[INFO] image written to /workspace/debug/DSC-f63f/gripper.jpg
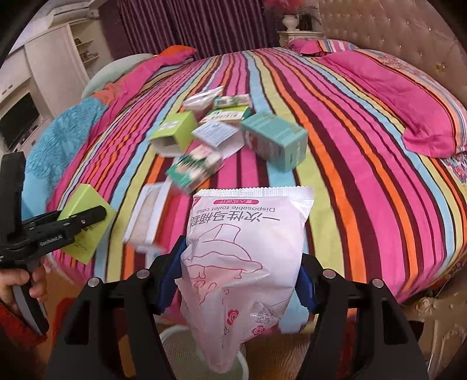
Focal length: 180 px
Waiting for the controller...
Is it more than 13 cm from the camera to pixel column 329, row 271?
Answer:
No
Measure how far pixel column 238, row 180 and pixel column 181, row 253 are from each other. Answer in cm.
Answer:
Roughly 15.5 cm
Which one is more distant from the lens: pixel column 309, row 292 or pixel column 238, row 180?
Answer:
Pixel column 238, row 180
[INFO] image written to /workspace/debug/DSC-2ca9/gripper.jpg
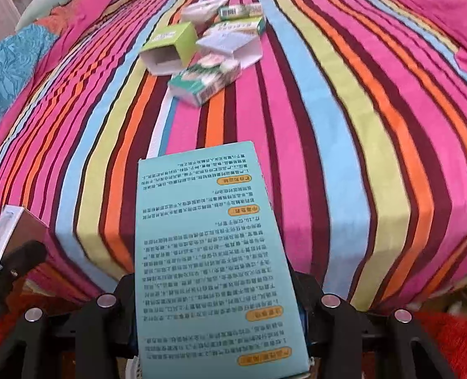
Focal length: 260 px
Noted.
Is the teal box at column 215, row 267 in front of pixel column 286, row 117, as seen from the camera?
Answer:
Yes
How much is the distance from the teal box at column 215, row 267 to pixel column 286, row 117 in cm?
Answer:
Roughly 18.8 cm
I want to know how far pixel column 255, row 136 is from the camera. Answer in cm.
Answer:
Roughly 22.1 cm
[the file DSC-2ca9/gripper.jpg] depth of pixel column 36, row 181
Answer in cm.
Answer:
Roughly 26.9 cm
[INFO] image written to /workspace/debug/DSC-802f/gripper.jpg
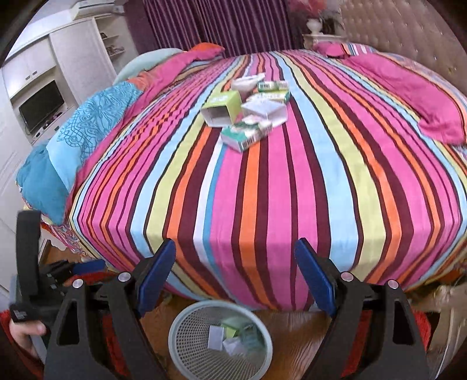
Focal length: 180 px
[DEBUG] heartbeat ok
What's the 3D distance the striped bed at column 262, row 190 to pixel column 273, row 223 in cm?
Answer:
Roughly 4.4 cm
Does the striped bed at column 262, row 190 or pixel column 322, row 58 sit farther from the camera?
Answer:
Pixel column 322, row 58
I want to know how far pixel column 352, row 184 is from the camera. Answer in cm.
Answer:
Roughly 18.2 cm
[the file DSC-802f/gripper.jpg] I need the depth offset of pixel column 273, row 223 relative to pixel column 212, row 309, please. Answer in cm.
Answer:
Roughly -20.4 cm
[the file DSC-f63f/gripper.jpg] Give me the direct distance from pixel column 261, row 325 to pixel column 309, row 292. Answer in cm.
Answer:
Roughly 3.2 cm
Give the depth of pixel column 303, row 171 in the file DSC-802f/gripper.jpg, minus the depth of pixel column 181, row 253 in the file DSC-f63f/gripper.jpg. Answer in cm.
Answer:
12.0 cm
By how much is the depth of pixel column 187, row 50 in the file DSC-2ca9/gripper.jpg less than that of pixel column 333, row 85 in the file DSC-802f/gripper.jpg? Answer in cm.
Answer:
8.6 cm
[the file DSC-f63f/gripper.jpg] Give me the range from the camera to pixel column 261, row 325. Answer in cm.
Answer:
Roughly 7.4 cm
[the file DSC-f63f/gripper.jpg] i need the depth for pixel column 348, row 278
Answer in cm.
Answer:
Roughly 13.8 cm
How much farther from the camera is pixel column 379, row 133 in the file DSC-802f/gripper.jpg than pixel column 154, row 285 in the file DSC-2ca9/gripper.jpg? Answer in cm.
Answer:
15.5 cm
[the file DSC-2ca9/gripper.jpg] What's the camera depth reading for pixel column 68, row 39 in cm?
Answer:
Roughly 56.9 cm
